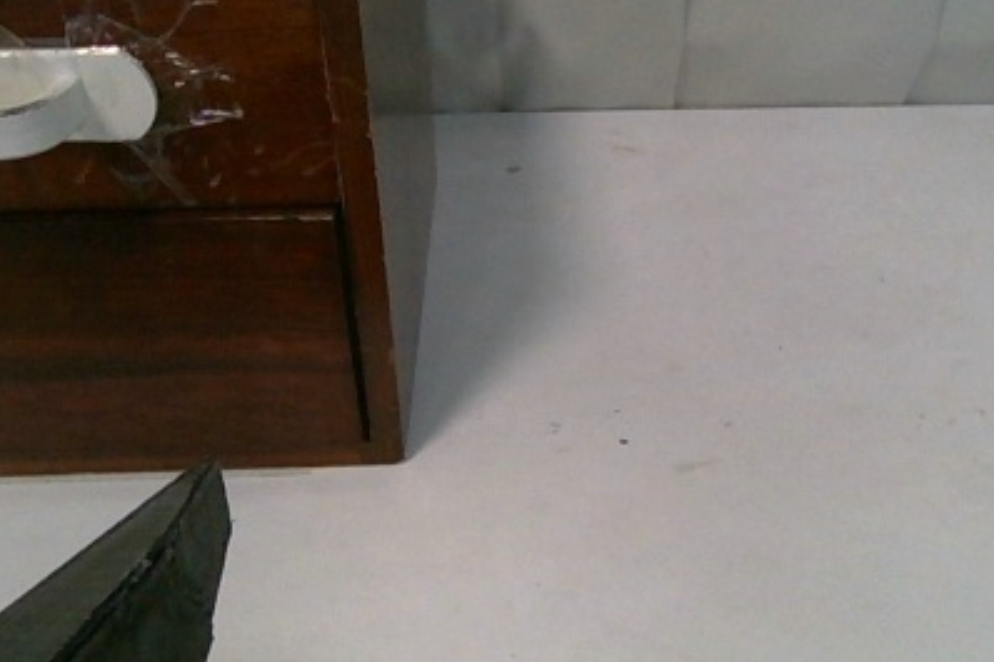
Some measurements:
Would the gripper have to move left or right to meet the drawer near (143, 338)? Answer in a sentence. The side of the gripper that the drawer near (143, 338) is on is the left.
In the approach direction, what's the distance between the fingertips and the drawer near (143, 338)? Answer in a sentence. The approach depth from the fingertips to the drawer near (143, 338) is about 0.216 m.
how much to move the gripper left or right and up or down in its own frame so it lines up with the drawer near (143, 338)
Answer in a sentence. Aligning the claw with the drawer near (143, 338) in the tool frame takes 0.148 m left and 0.131 m down.
